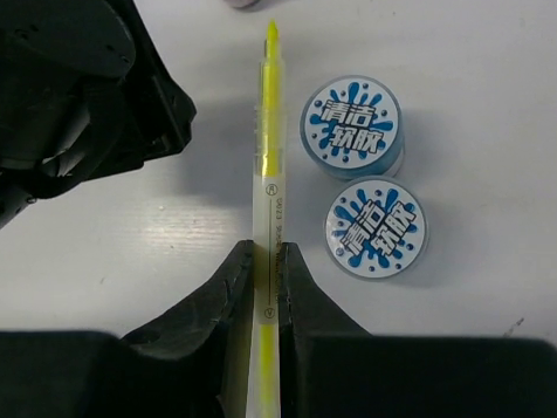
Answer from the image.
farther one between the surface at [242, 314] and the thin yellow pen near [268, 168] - the thin yellow pen near [268, 168]
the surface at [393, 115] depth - 10.8 inches
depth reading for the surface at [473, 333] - 12.3 inches
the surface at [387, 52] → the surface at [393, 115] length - 4.0 inches
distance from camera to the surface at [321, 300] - 3.7 inches
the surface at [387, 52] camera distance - 13.8 inches
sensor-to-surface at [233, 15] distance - 15.5 inches
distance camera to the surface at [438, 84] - 13.3 inches
